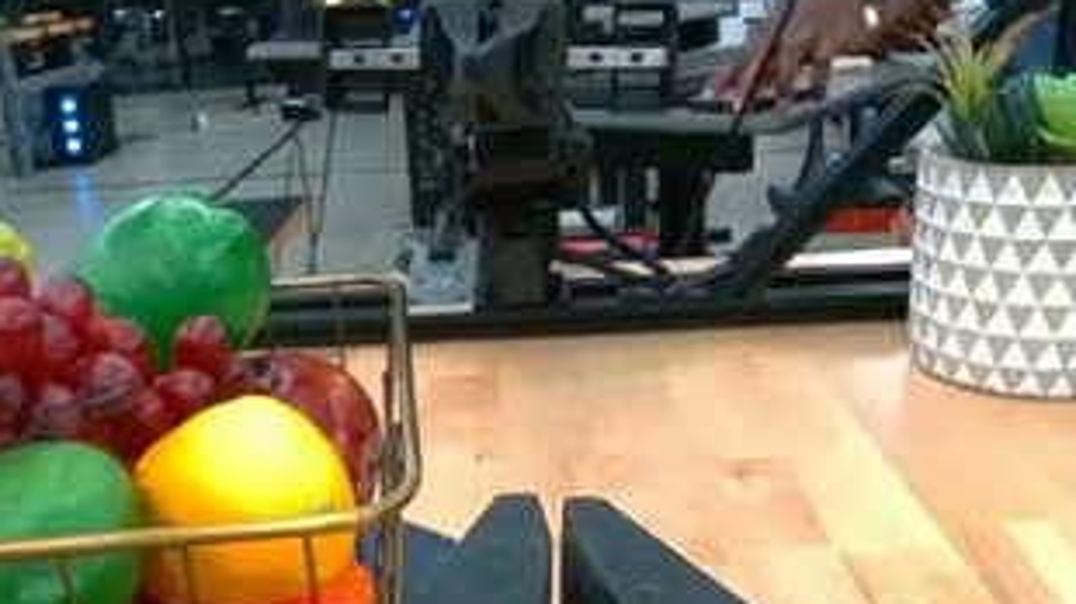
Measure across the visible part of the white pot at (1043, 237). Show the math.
Physical size ≈ 12.2 cm
Edge pixels: (1044, 168), (1044, 397)
Apparent size = 397 − 168 = 229 px
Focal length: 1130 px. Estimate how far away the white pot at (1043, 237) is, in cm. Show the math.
Distance = focal length × physical size / apparent size = 1130 × 12.2 / 229 = 60.2 cm
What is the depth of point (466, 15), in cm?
55.0
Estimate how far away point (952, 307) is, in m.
0.617
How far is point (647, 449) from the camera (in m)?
0.574
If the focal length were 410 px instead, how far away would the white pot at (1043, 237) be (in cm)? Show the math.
Distance = focal length × physical size / apparent size = 410 × 12.2 / 229 = 21.8 cm
